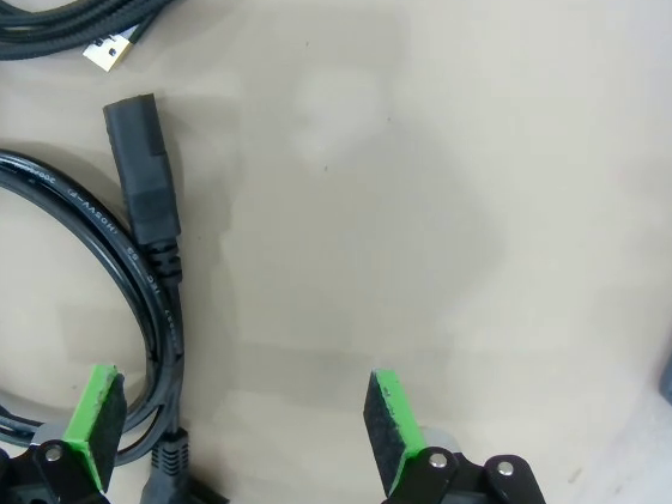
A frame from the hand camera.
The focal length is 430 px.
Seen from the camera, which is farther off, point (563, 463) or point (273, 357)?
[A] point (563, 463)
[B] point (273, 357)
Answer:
A
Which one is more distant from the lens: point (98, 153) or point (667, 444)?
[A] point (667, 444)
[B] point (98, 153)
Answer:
A
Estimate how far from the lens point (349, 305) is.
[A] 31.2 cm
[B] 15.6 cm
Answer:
B
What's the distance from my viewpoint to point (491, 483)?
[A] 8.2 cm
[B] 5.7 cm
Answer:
A
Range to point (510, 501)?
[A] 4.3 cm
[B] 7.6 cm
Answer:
B
